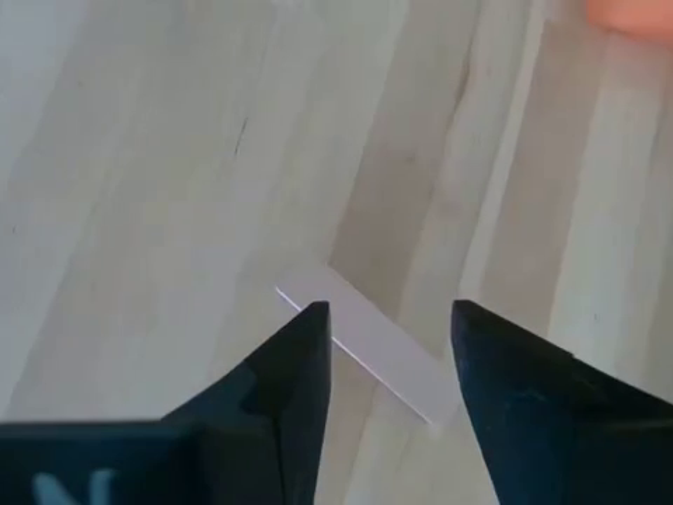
Tell me how far it is between the block @ [362, 349] and the spot at [226, 87]. Report lengths in mm.

~182 mm

If I'm looking through this camera, how far away is the spot at [225, 234]? Report lengths in mm.

That's 269 mm.

Give the 3D distance separating the spot at [6, 406] and the spot at [90, 164]. Report lengths in mm.

The distance is about 139 mm.

Under 140 mm from the camera, the block @ [362, 349]? (yes/no)

no

please estimate depth for the spot at [401, 34]
Report lengths in mm.

It's about 301 mm away.

Let me know whether the spot at [504, 282] is farther from the camera than 500 mm. (yes/no)

no

